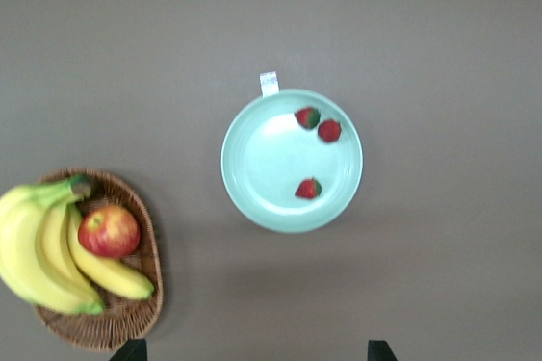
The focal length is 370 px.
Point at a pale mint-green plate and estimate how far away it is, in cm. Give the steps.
Location: (270, 154)
Endpoints: (292, 90), (292, 232)
Apparent size = 232 − 90 = 142 px
Actual size ≈ 19.9 cm
Distance = focal length × actual size ÷ apparent size = 370 × 19.9 ÷ 142 = 51.9 cm
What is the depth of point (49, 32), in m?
0.521
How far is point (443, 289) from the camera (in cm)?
57.6
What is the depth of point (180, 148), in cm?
54.5
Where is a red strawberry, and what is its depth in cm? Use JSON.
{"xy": [308, 116], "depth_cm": 51.4}
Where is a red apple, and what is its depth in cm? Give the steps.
Location: (109, 232)
Endpoints: (109, 204), (109, 257)
Apparent size = 257 − 204 = 53 px
Actual size ≈ 7.3 cm
Distance = focal length × actual size ÷ apparent size = 370 × 7.3 ÷ 53 = 51.0 cm
